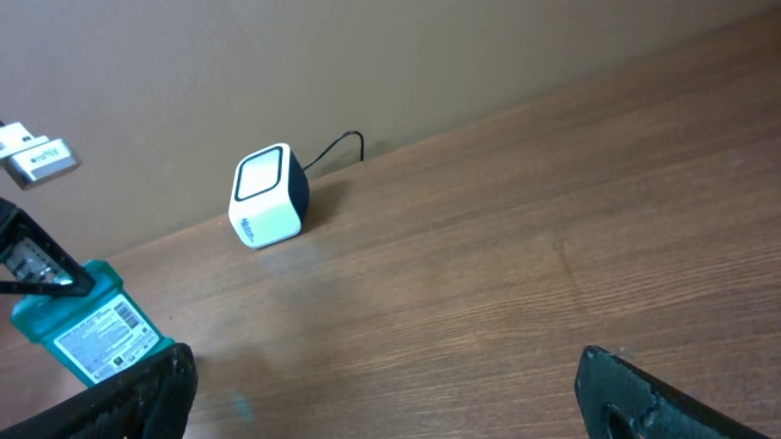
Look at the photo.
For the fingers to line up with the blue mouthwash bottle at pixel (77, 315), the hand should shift 25 cm left.
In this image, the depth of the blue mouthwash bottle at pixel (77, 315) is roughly 31 cm.
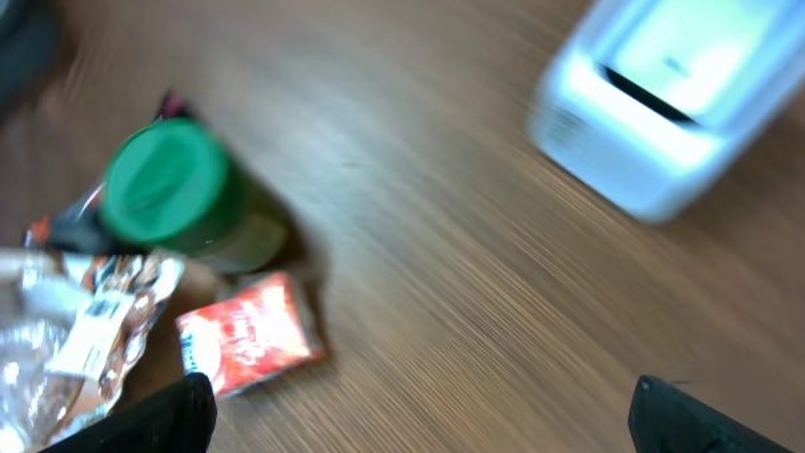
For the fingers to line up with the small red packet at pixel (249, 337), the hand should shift 10 cm left.
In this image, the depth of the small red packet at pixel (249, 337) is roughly 25 cm.
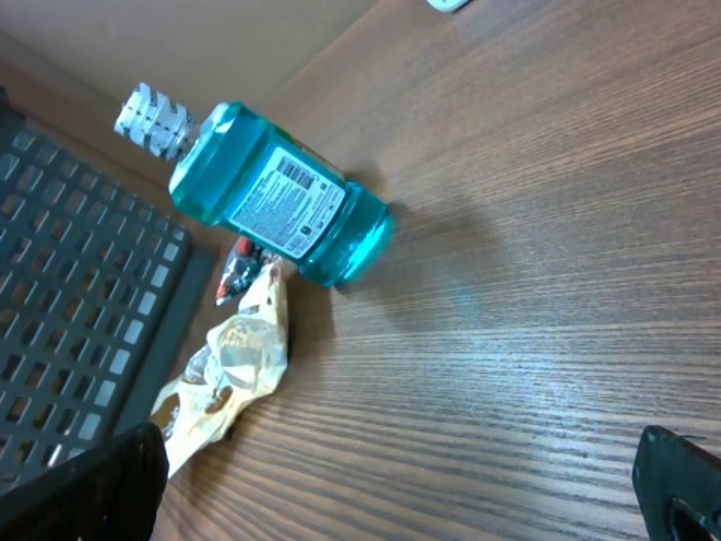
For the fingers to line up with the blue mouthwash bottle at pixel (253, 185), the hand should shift 9 cm left.
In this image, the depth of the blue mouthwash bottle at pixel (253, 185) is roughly 30 cm.
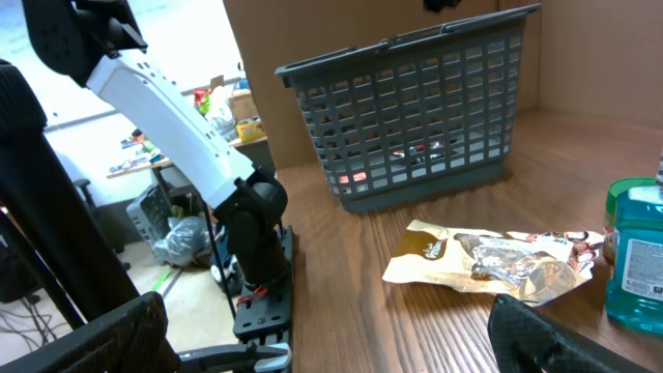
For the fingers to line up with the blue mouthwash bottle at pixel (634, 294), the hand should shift 27 cm right.
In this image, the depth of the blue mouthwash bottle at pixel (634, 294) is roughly 29 cm.
